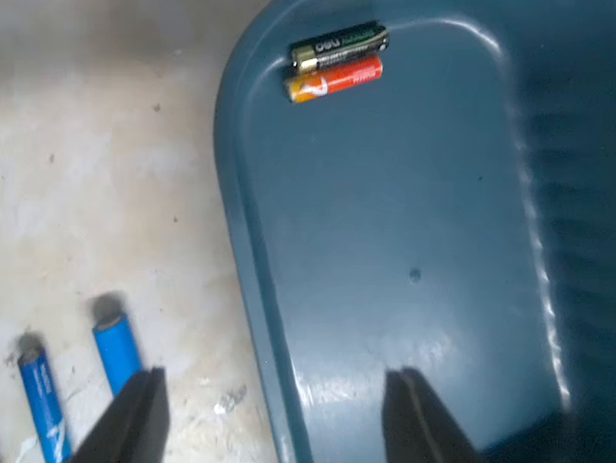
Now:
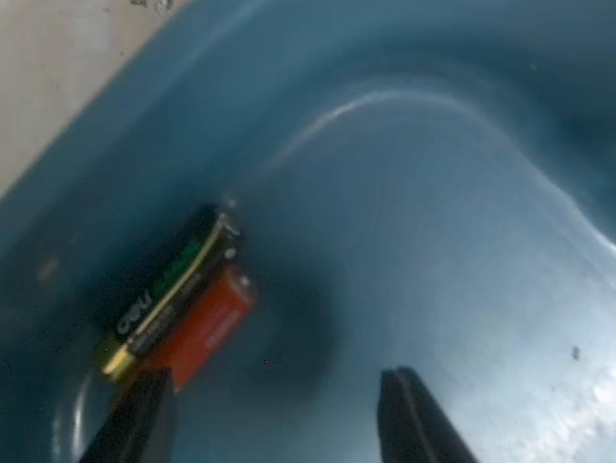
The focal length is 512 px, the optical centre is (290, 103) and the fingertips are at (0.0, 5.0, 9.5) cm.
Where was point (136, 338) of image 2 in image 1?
[324, 58]
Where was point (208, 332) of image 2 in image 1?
[357, 74]
